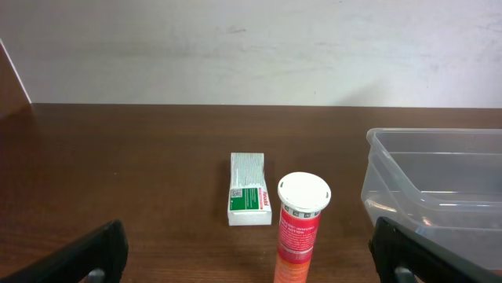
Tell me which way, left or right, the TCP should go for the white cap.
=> right
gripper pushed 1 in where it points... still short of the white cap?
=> yes
